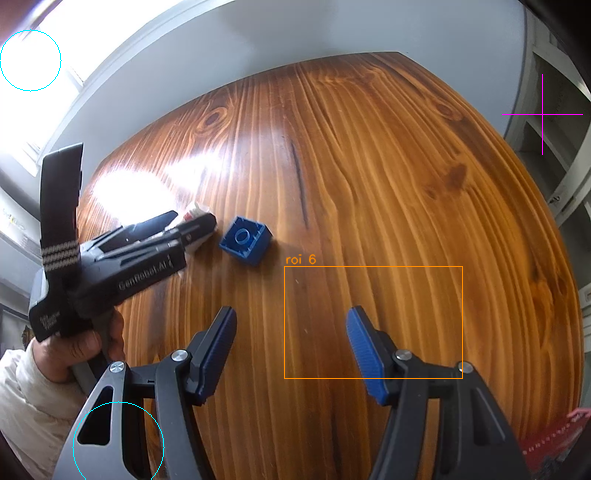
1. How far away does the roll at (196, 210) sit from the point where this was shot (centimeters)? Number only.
19.0
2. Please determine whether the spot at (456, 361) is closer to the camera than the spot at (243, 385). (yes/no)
Yes.
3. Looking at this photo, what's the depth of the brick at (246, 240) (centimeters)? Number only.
17.8
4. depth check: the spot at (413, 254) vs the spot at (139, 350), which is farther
spot at (139, 350)
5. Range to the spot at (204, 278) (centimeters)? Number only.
19.9
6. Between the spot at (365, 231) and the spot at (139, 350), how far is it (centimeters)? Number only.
25.3
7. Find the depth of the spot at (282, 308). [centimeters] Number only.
16.9
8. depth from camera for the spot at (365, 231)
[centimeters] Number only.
17.7
